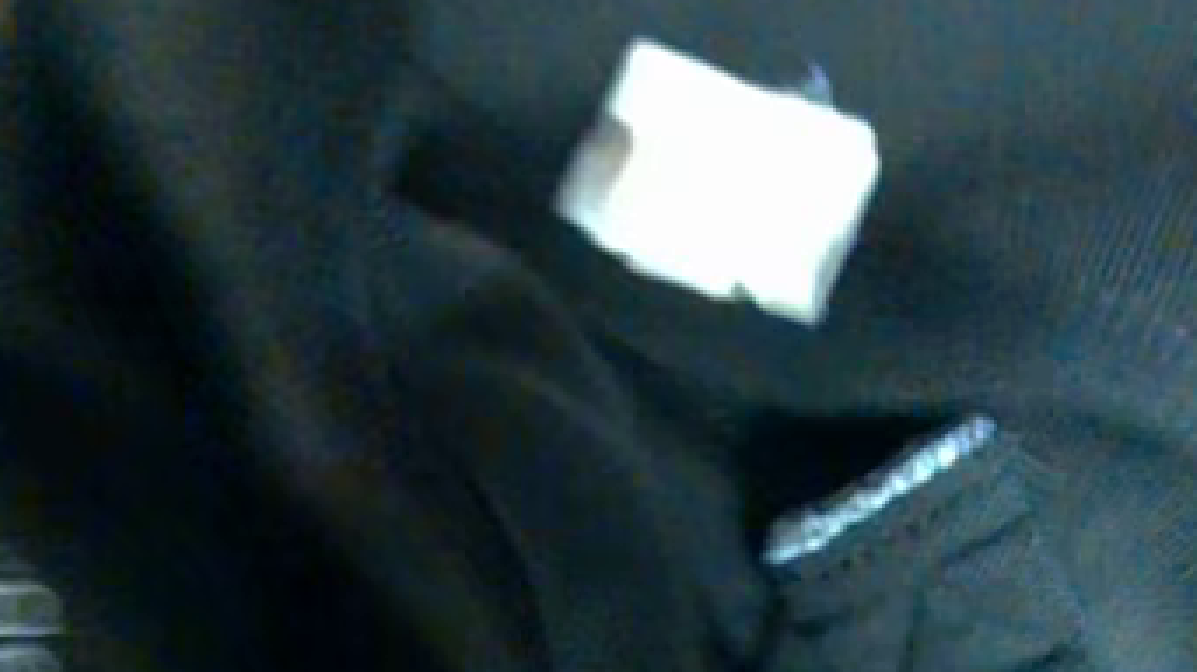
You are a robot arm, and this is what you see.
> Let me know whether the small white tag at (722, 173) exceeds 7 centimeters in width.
no
